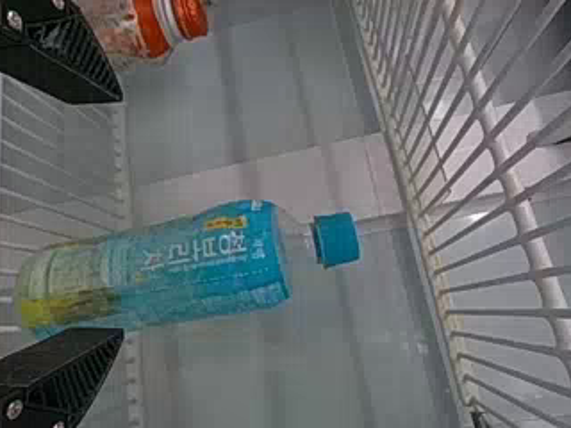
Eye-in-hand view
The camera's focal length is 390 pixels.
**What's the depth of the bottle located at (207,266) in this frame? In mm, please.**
Approximately 214 millimetres.

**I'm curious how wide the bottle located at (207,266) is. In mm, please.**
Maybe 59 millimetres.

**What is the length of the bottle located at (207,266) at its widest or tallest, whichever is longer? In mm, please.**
203 millimetres or so.

